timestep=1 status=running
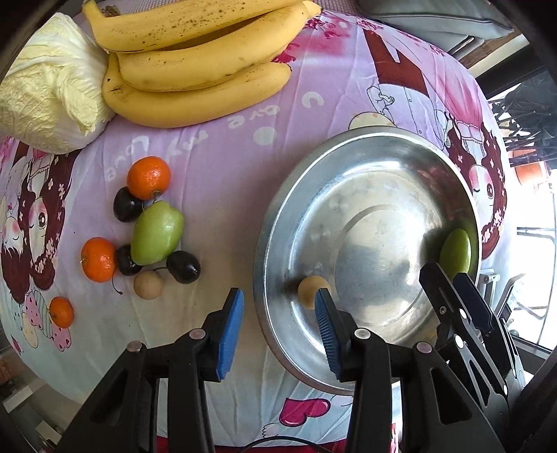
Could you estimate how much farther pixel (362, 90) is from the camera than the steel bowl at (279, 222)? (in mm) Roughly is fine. 23 millimetres
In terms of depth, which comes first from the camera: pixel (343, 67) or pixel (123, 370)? pixel (123, 370)
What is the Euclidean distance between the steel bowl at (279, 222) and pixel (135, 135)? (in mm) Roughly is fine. 162 millimetres
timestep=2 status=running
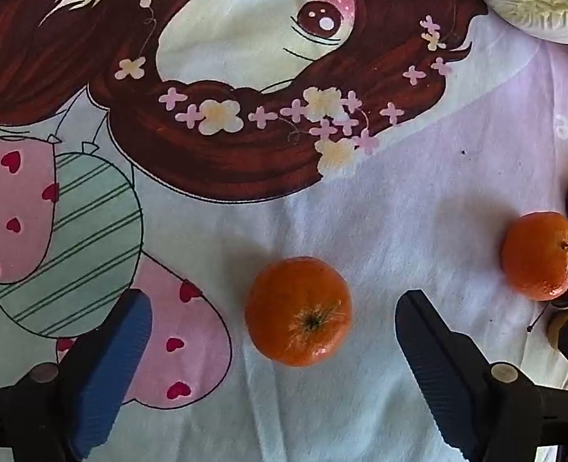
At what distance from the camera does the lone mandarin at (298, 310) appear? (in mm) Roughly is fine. 119 millimetres
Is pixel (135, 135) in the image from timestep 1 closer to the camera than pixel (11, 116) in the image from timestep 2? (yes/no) no
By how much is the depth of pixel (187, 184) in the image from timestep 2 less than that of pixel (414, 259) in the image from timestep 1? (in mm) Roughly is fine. 22 millimetres
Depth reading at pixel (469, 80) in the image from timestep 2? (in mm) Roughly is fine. 163 millimetres
